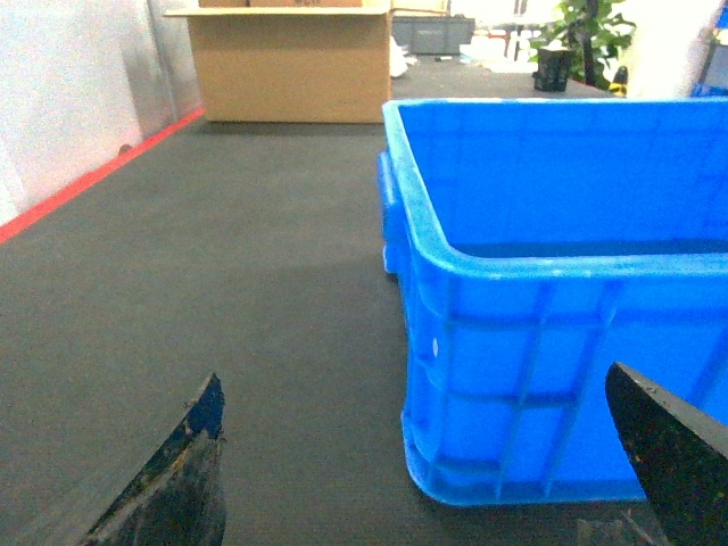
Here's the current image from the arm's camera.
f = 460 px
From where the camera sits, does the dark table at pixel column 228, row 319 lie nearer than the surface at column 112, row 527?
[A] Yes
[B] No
B
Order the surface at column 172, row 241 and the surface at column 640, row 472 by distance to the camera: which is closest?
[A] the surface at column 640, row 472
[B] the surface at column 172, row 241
A
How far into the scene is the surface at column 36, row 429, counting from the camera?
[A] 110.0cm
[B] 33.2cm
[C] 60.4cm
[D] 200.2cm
B
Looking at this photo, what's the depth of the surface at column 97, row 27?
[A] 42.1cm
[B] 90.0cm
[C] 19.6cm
B
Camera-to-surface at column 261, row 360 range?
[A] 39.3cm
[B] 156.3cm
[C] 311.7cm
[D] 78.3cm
A
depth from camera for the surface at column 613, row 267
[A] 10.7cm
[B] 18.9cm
B
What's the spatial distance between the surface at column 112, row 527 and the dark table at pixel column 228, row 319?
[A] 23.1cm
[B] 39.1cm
B
